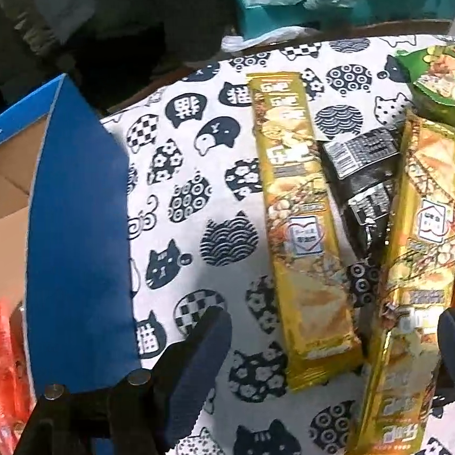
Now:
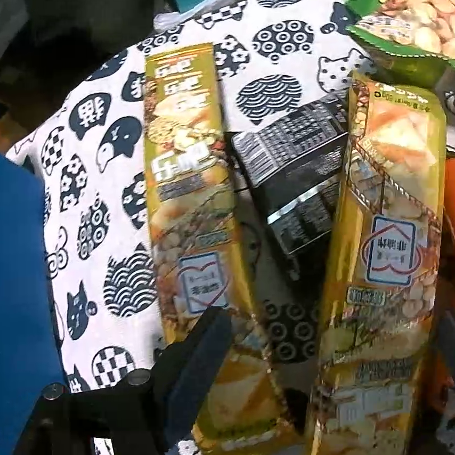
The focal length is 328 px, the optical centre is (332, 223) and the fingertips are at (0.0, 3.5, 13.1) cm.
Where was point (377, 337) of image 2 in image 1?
[423, 274]
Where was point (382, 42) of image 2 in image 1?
[433, 94]
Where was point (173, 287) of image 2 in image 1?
[284, 235]
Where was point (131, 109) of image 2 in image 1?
[229, 111]
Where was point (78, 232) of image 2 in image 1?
[171, 200]
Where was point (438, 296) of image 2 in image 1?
out of view
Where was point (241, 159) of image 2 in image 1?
[331, 159]
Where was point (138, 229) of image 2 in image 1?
[239, 201]
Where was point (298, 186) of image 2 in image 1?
[371, 181]
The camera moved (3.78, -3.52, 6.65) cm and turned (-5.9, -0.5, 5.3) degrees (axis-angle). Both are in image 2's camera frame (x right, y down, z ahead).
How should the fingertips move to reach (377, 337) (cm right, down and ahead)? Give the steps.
Same point in image 1: (423, 274)
Lens distortion: small
Without the rotation = (423, 274) rotated by (5.9, 0.5, -5.3) degrees = (428, 231)
Disparity in y = 231 - 337 = -106 px
Pixels from centre = 231 - 223 = 8 px
Depth = (focal length · move down - pixels from centre · move ahead) / disparity = (328 · (-3.52) - 8 · 6.65) / (-106) = (-1154.56 - 53.2) / (-106) = -1207.76 / (-106) = 11.4 cm
Right of the camera ≈ 1.6 cm
Down from the camera ≈ 4.1 cm
From the fingertips = (right, down, depth) - fingertips = (1.6, 4.1, 11.4) - (0.0, 3.5, 13.1) = (1.6, 0.6, -1.7) cm
Between the fingers? yes
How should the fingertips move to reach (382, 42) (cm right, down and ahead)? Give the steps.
Same point in image 1: (433, 94)
Lens distortion: too large to triangulate
Depth by eye ≈ 11.9 cm
Right of the camera ≈ 2.1 cm
Down from the camera ≈ -7.5 cm
From the fingertips = (right, down, depth) - fingertips = (2.1, -7.5, 11.9) - (0.0, 3.5, 13.1) = (2.1, -11.0, -1.2) cm
Between the fingers? no
